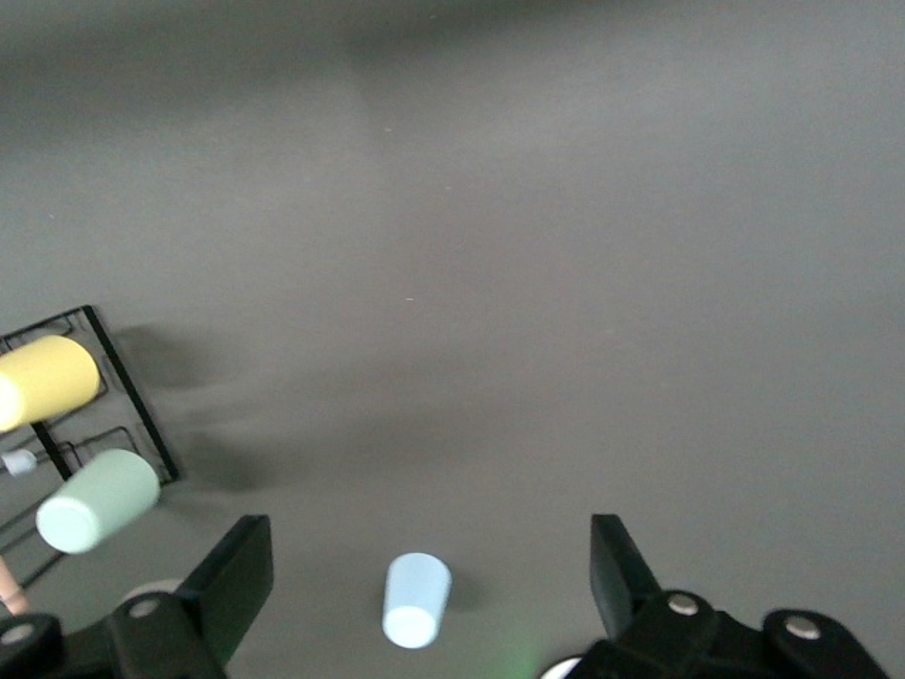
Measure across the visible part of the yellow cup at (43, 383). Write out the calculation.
True span ~ 7.2 cm
Edges: (30, 343), (54, 414)
Apparent span = sqrt((54 - 30)**2 + (414 - 343)**2) = 75 px
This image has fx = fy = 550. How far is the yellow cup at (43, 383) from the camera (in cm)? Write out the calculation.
Distance from the camera = focal length * true span / apparent span = 550 * 7.2 / 75 = 52.8 cm
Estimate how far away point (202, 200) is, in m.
0.56
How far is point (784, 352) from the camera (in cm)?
58.7
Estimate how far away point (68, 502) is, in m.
0.50
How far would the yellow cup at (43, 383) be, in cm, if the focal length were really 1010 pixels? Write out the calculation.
Distance from the camera = focal length * true span / apparent span = 1010 * 7.2 / 75 = 97.0 cm
